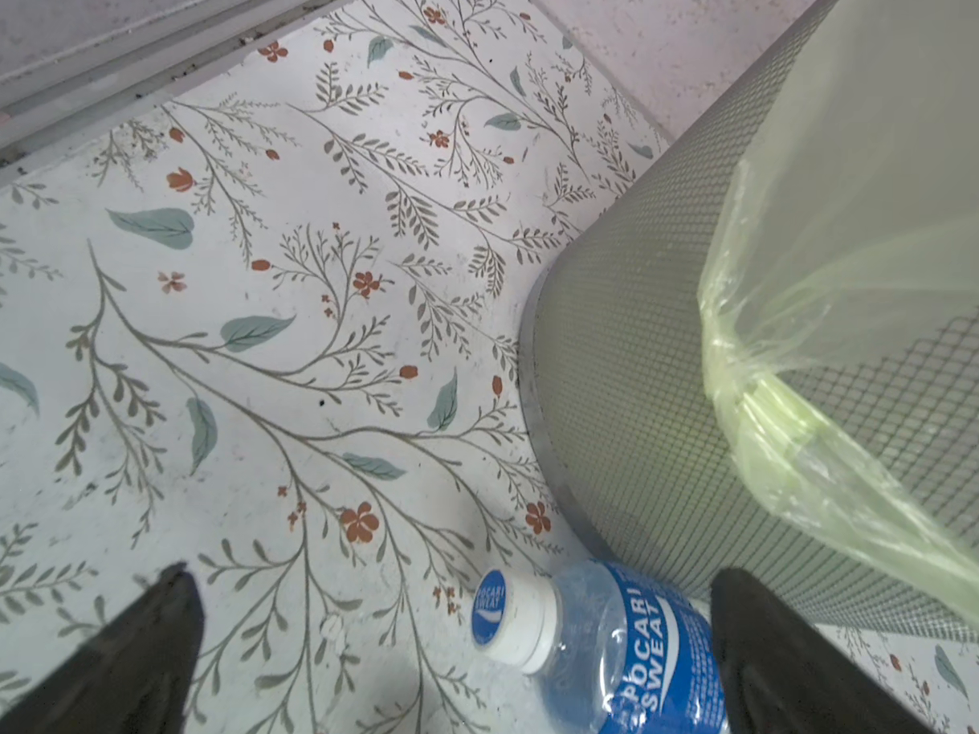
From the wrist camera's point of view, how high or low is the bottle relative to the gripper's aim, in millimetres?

down 104

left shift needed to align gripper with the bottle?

no

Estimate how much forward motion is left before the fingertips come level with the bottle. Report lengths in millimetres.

59

